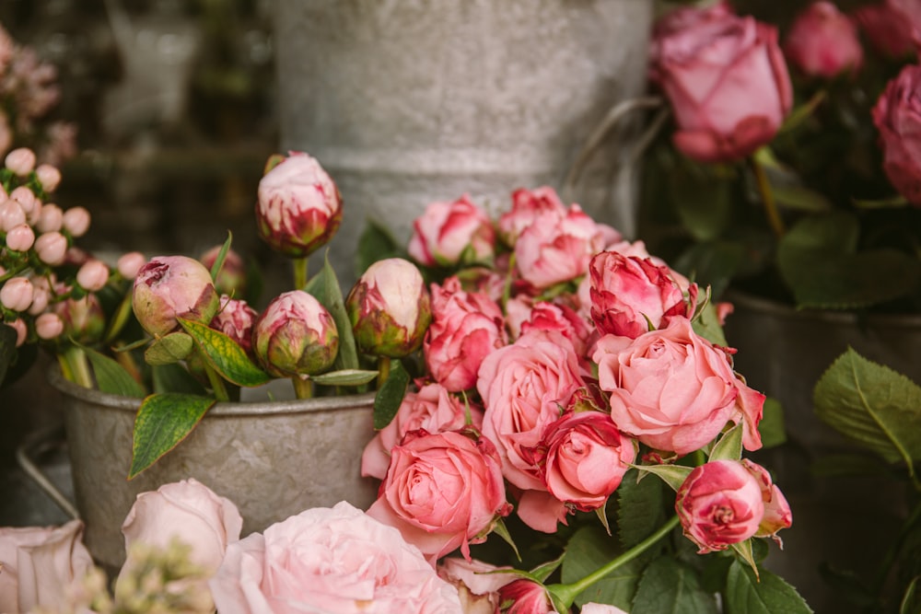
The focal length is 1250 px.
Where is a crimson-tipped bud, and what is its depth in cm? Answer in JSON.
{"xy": [297, 206], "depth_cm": 60.3}
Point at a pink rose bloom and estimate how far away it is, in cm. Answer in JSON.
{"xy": [672, 388], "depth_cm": 53.3}
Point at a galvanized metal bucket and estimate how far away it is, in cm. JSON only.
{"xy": [217, 458], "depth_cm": 59.9}
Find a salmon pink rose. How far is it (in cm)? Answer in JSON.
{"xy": [443, 492], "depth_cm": 54.8}
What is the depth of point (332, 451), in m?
0.608
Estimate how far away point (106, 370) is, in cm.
63.3
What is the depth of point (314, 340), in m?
0.570
